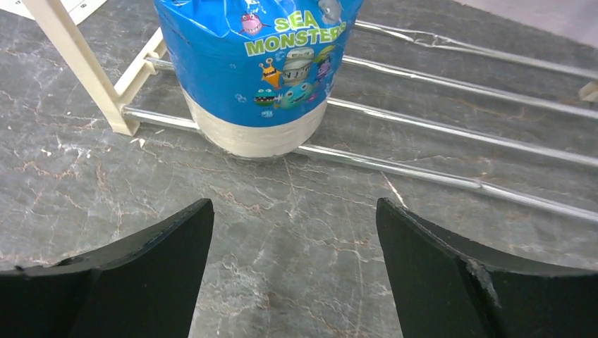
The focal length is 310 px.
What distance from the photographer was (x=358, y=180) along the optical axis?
25.9 cm

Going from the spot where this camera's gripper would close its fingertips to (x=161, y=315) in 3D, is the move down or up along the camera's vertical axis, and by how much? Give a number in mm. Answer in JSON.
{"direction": "down", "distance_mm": 27}

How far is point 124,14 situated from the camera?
337 millimetres

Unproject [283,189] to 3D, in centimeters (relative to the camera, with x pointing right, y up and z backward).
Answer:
(-1.2, -1.5, -24.9)

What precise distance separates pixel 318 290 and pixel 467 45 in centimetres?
33.3

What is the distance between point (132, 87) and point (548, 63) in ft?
1.48

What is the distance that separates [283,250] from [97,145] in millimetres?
180

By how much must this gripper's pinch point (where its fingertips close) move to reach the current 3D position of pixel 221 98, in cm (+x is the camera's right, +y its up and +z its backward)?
(-4.1, 5.7, -1.9)

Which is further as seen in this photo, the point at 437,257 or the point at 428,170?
the point at 428,170

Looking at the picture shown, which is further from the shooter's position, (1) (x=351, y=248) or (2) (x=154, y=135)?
(2) (x=154, y=135)

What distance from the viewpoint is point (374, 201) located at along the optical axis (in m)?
0.25

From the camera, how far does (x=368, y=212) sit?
245 millimetres

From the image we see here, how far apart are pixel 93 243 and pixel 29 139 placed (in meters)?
0.12

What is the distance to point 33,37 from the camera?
30.9cm

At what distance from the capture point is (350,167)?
26.5cm

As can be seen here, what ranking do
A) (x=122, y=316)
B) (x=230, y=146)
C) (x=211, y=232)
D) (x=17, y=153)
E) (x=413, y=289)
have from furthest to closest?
1. (x=17, y=153)
2. (x=230, y=146)
3. (x=211, y=232)
4. (x=413, y=289)
5. (x=122, y=316)

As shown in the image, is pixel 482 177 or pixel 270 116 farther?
pixel 482 177

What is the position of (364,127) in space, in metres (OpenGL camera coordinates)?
(0.063, 0.040, -0.287)

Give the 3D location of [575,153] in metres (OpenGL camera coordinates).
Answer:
(0.269, 0.016, -0.292)

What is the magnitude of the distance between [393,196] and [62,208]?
25.8 cm

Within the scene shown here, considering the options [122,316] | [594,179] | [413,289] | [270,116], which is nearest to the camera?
[122,316]

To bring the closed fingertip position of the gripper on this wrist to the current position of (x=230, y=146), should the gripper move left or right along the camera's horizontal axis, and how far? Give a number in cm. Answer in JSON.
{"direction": "left", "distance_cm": 4.6}

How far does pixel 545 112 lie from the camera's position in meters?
0.32

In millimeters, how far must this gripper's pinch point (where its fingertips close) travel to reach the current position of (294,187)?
101

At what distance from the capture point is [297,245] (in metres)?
0.23

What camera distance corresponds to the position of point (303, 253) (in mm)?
225

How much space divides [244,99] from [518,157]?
267 millimetres
